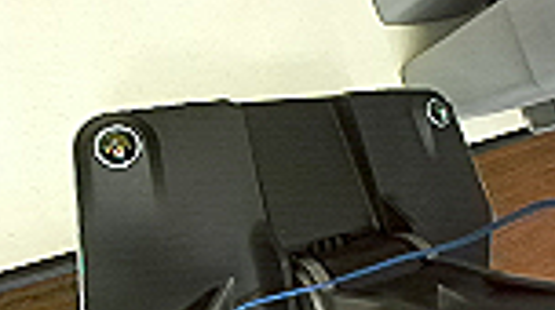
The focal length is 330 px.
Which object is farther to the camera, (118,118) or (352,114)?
(352,114)

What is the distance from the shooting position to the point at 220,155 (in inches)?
18.01

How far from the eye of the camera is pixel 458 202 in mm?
571

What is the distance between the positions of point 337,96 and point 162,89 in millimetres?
394

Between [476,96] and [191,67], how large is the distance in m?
0.658

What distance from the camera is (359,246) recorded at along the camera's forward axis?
427 millimetres

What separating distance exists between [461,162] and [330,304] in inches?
16.21

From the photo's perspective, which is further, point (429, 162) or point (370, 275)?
point (429, 162)

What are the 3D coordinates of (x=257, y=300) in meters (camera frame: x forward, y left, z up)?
(0.392, 0.024, -0.173)

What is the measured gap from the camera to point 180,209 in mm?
424

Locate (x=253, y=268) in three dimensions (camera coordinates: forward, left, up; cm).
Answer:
(42.0, 3.0, -14.4)

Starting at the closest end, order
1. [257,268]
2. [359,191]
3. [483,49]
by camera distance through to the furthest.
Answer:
1. [257,268]
2. [359,191]
3. [483,49]

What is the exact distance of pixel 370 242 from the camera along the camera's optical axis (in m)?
0.432

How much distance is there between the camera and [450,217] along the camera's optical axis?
21.84 inches

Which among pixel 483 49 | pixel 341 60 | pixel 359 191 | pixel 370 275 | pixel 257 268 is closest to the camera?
pixel 370 275

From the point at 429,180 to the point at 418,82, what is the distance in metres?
0.426

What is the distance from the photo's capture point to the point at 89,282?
1.240ft

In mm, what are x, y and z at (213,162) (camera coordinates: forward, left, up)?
(452, 87, -10)

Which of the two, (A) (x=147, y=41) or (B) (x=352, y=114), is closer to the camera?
(B) (x=352, y=114)

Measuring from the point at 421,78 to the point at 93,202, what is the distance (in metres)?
0.814

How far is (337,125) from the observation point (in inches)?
22.62

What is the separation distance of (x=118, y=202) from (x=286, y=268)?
218mm

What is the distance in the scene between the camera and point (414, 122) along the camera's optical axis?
23.11 inches
